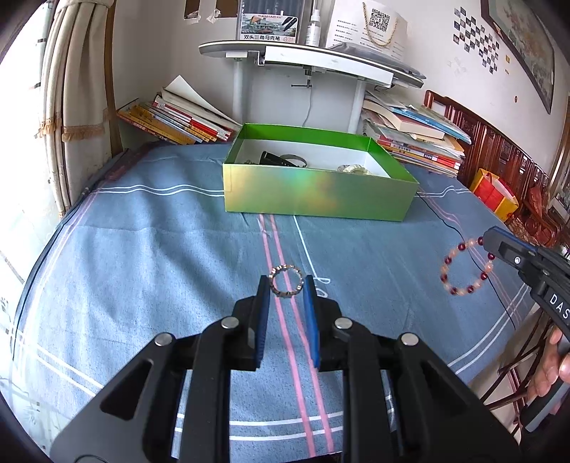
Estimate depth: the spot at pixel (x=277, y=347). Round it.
It's about 16 cm away.
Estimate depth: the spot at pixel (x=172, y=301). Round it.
It's about 18 cm away.
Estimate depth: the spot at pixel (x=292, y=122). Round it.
It's about 63 cm away.
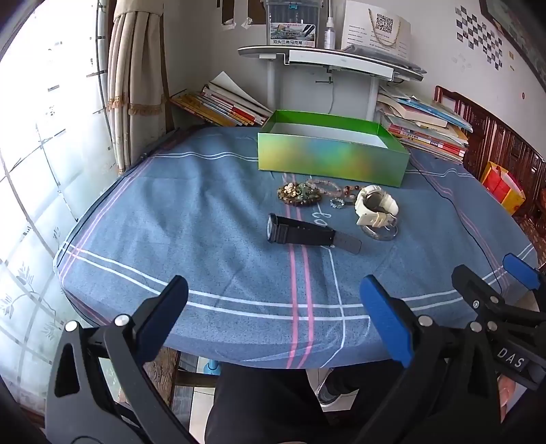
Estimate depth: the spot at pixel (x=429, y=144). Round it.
It's about 49 cm away.
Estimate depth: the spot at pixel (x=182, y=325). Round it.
It's about 17 cm away.
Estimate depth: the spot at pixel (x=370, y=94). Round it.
It's about 57 cm away.
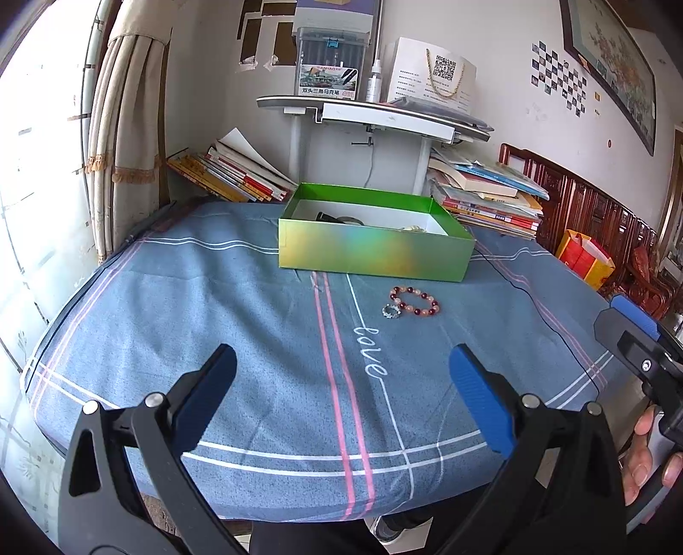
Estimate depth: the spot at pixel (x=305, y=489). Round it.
It's about 13 cm away.
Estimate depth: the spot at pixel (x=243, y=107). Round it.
It's about 57 cm away.
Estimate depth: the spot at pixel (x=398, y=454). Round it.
It's about 16 cm away.
